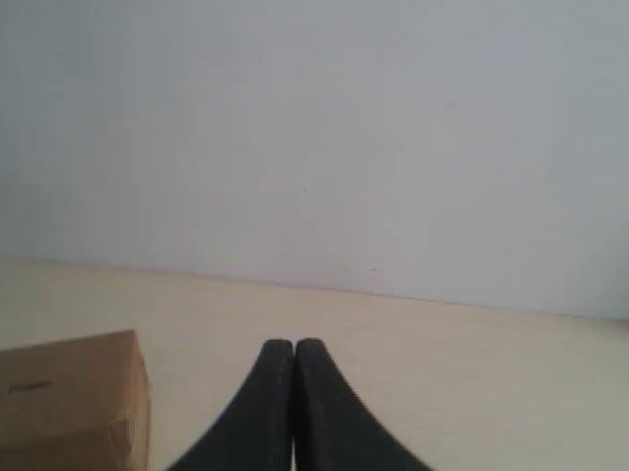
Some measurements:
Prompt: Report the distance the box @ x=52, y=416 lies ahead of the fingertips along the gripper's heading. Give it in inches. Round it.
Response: 9 inches.

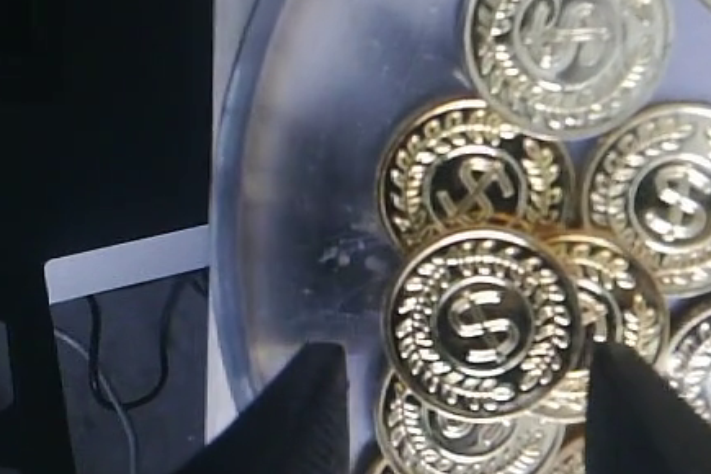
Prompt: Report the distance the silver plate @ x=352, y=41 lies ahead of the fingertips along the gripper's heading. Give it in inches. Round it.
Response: 1 inch.

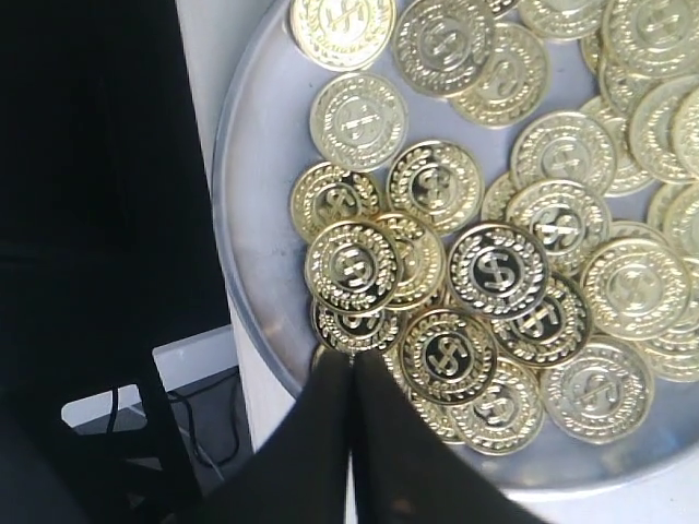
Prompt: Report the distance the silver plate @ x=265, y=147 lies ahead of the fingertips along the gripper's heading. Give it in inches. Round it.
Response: 3 inches.

